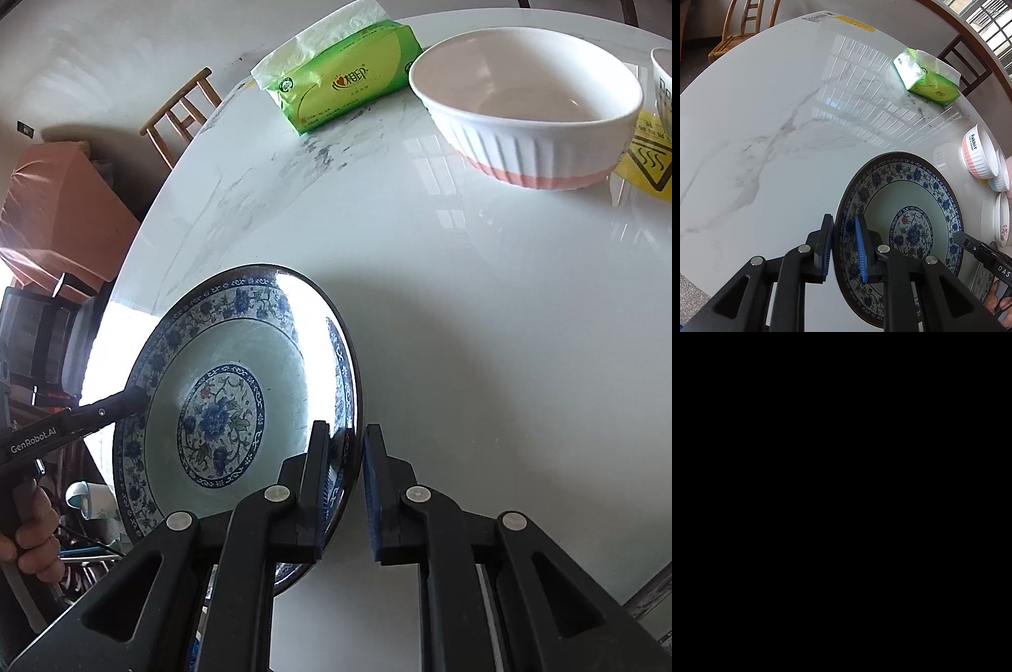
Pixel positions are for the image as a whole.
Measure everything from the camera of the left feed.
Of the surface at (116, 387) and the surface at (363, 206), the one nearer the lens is the surface at (363, 206).
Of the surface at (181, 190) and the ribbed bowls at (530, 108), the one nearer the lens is the ribbed bowls at (530, 108).
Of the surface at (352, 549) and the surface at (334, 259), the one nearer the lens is the surface at (352, 549).
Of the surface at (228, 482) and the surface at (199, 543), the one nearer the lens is the surface at (199, 543).
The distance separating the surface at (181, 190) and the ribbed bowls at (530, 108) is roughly 40.8 cm.
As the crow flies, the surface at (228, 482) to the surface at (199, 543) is 10.7 cm.
